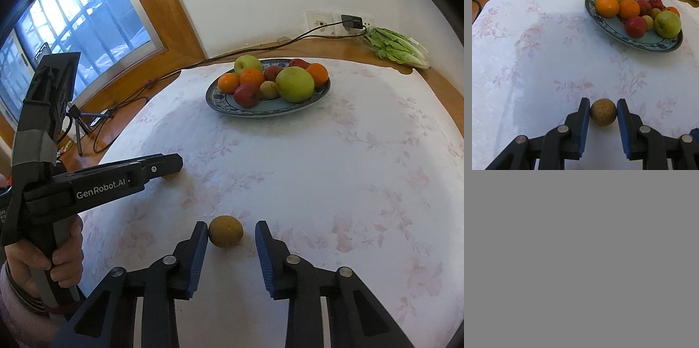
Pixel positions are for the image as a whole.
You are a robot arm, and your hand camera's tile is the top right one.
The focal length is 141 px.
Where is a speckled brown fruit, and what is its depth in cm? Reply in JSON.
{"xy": [603, 112], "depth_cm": 11.2}
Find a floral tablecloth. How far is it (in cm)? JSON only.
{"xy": [539, 47], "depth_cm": 15.7}
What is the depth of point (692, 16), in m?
0.319
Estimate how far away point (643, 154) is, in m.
0.065
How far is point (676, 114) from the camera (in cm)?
14.9
